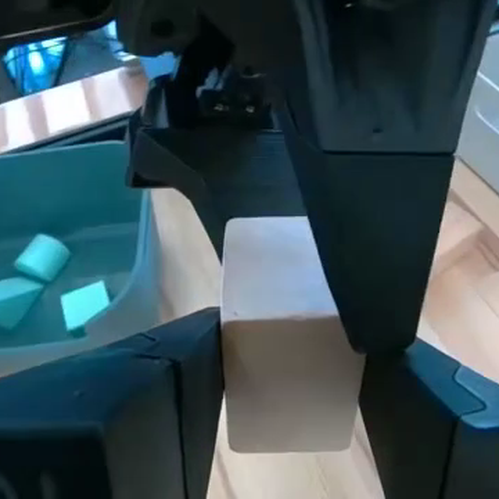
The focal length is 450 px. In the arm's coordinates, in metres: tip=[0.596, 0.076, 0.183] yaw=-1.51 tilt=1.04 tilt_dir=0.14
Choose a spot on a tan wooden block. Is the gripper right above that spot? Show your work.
Tan wooden block: pixel (282, 333)
Going straight down, the gripper lands at: (285, 332)
Error right in the picture ≈ -0.001 m
Error up in the picture ≈ -0.010 m
Picture right, in the arm's axes = (cos(yaw), sin(yaw)) = (cos(-1.51), sin(-1.51)) = (0.061, -0.998)
Picture up, in the arm's axes = (-sin(yaw), cos(yaw)) = (0.998, 0.061)
Move = error right * picture right + error up * picture up = -0.001 * (0.061, -0.998) + (-0.010) * (0.998, 0.061) = (-0.010, 0.000) m
Target = tip + move = (0.596, 0.076) + (-0.010, 0.000) = (0.586, 0.076) m
Length of the move = sqrt((-0.010)^2 + 0.000^2) = 0.010 m
Lined up (within 0.02 m)? 0.010 < 0.02, so yes
